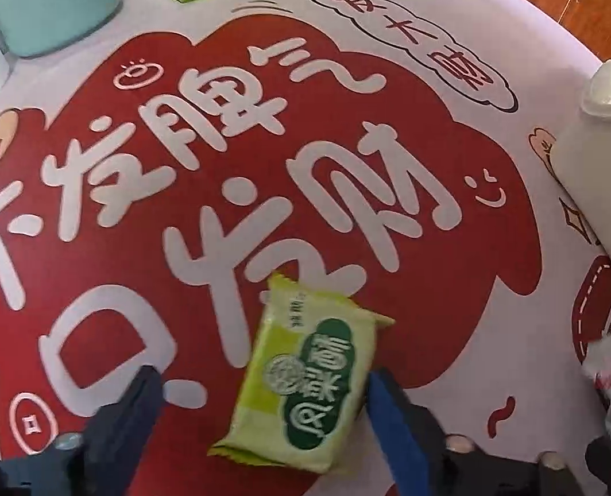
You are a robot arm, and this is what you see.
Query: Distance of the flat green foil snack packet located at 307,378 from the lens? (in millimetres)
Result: Estimated at 108 mm.
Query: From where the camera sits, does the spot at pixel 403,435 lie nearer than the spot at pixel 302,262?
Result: yep
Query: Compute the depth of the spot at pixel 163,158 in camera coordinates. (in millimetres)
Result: 162 mm.
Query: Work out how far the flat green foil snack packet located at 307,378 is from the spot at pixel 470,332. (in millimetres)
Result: 79 mm
